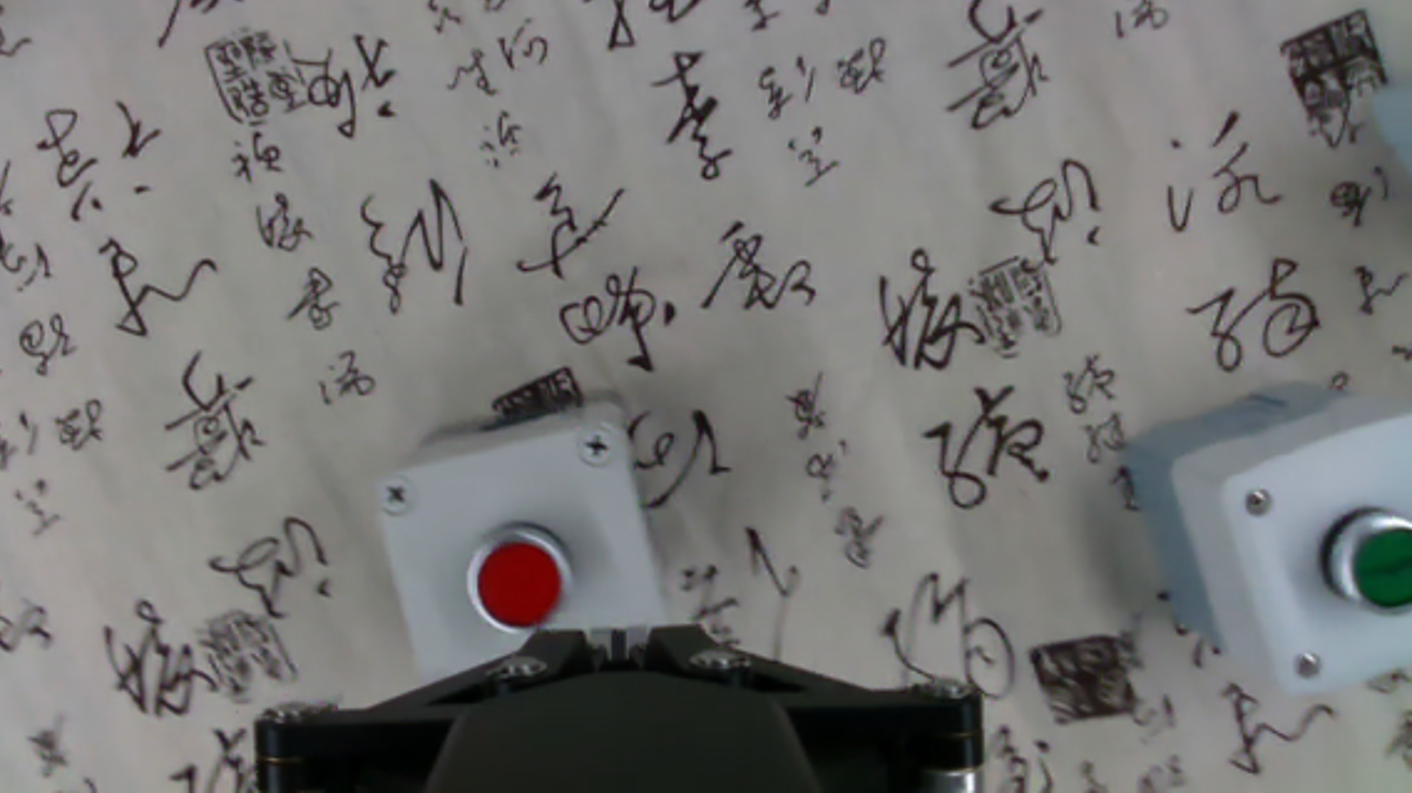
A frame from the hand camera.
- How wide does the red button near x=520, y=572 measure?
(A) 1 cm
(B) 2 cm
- B
